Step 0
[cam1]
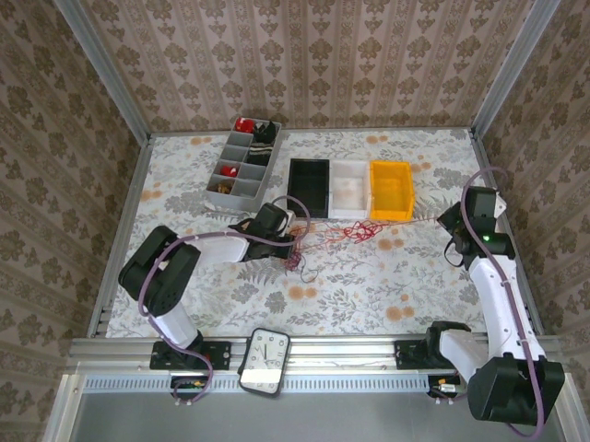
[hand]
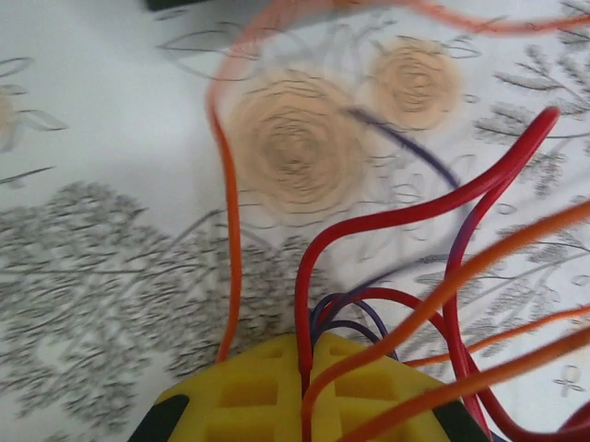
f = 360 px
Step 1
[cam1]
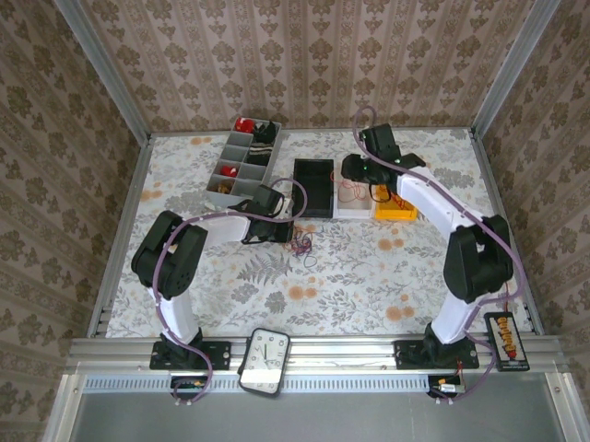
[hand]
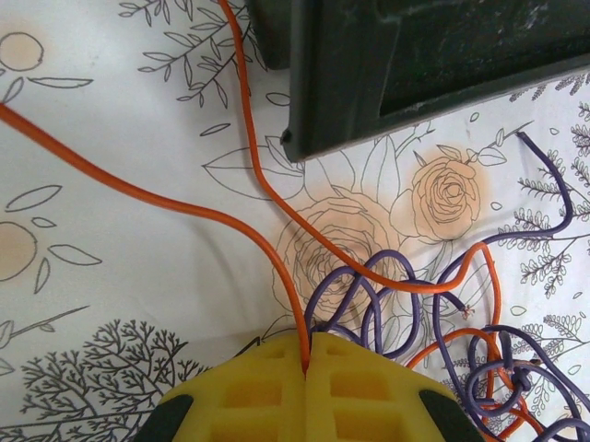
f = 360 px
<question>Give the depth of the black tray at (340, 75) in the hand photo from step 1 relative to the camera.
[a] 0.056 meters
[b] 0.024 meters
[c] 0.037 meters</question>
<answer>a</answer>
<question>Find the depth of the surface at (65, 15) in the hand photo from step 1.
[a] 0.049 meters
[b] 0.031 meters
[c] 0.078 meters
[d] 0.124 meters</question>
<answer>c</answer>
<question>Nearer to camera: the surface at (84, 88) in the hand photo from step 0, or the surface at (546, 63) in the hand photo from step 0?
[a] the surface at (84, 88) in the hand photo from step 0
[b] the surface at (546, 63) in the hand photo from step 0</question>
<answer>a</answer>
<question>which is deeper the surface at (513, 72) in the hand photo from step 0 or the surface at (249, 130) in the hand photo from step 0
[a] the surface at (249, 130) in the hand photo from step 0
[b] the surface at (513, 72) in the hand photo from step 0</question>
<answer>b</answer>
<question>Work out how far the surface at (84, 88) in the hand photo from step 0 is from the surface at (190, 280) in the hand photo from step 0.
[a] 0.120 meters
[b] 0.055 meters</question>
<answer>b</answer>
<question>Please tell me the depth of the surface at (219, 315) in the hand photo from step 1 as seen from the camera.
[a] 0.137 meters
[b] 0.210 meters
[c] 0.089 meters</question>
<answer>c</answer>
